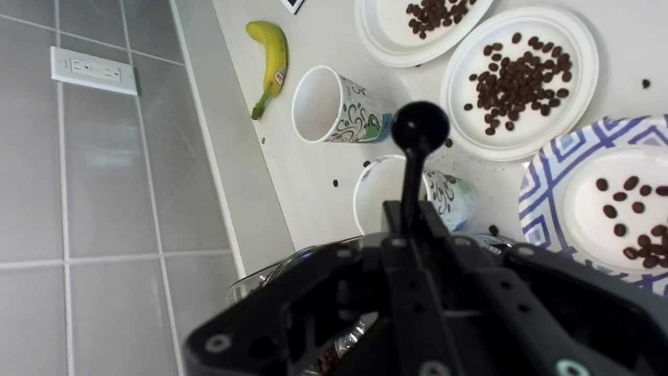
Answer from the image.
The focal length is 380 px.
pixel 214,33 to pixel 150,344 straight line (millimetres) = 652
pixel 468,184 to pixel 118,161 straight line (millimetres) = 468
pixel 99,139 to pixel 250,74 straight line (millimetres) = 313
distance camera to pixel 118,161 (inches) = 21
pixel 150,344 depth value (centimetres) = 44
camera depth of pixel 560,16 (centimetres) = 35
